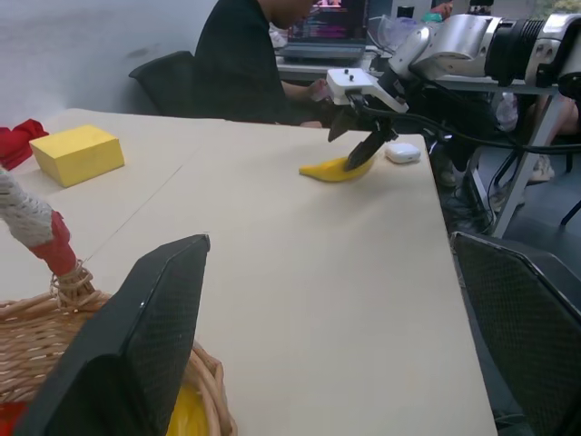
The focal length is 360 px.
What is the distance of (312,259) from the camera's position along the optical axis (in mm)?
374

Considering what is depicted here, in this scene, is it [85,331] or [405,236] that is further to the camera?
[405,236]

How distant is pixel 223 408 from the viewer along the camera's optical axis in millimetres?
153

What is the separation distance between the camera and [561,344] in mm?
63

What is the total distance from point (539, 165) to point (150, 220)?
142.2cm

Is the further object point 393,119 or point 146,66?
point 146,66

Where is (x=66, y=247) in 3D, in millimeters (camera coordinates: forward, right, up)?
(172, -108, -14)

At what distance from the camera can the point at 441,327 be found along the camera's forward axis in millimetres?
305

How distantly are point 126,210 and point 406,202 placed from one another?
35.6 centimetres

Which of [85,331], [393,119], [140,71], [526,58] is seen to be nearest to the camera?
[85,331]

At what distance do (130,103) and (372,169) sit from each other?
679 mm

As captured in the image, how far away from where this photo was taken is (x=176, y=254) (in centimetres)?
7.9

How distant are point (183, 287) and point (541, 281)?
0.073 meters

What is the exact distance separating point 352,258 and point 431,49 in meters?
0.245

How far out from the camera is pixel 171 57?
0.994m

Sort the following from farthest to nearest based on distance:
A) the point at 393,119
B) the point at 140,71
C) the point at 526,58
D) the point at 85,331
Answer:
the point at 140,71 > the point at 393,119 > the point at 526,58 > the point at 85,331

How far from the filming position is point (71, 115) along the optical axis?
2.516ft

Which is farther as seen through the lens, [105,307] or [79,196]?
[79,196]

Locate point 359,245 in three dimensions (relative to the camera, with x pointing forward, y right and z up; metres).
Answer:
(0.392, 0.076, -0.029)

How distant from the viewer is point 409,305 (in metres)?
0.324

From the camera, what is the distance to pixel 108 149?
1.788ft

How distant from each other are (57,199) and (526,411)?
55.5cm

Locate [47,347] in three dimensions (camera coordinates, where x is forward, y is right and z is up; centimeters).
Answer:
(22.7, -15.5, -8.2)
